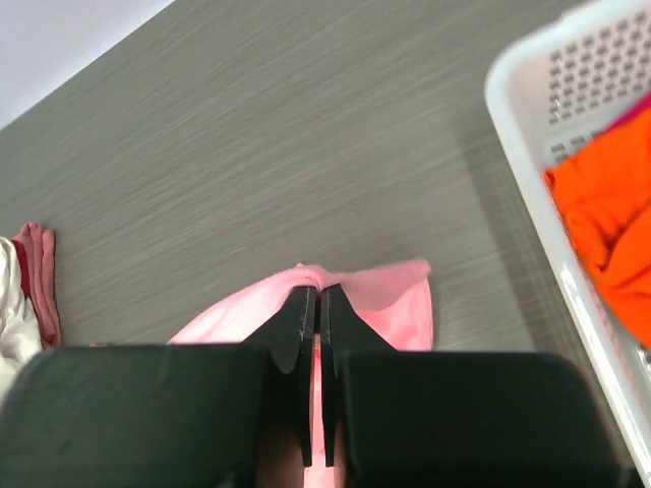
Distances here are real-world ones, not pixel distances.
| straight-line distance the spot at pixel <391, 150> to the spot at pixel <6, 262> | 55.0 cm |
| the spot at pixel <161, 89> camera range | 57.7 cm |
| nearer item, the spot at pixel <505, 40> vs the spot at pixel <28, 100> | the spot at pixel <505, 40> |
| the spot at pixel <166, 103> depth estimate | 56.7 cm |
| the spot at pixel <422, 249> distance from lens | 38.0 cm |
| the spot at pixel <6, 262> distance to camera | 55.4 cm |
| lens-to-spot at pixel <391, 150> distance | 41.0 cm |
